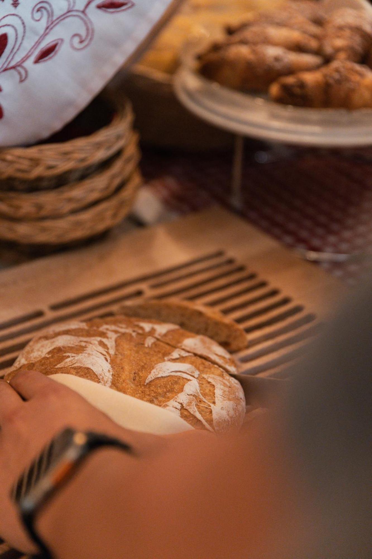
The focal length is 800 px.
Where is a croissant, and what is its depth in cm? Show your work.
Pixel: (253, 64)
Edge pixels: (199, 68), (323, 61)
Apparent size = √((323 − 199)² + (68 − 61)²) = 124 px
Physical size ≈ 15.9 cm
Depth = focal length × physical size / apparent size = 800 × 15.9 / 124 = 102.6 cm
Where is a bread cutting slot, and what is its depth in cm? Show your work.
Pixel: (132, 282)
Edge pixels: (50, 307), (224, 253)
Apparent size = √((224 − 50)² + (307 − 253)²) = 182 px
Physical size ≈ 22.8 cm
Depth = focal length × physical size / apparent size = 800 × 22.8 / 182 = 100.2 cm
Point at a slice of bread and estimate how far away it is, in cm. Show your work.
Pixel: (191, 320)
Edge pixels: (118, 307), (246, 336)
Apparent size = √((246 − 118)² + (336 − 307)²) = 131 px
Physical size ≈ 14.4 cm
Depth = focal length × physical size / apparent size = 800 × 14.4 / 131 = 87.9 cm
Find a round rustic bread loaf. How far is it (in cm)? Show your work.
Pixel: (146, 366)
Edge pixels: (35, 338), (243, 393)
Apparent size = √((243 − 35)² + (393 − 338)²) = 215 px
Physical size ≈ 20.8 cm
Depth = focal length × physical size / apparent size = 800 × 20.8 / 215 = 77.4 cm
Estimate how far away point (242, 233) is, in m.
1.120
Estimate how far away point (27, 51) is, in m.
0.867
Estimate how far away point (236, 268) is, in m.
1.046
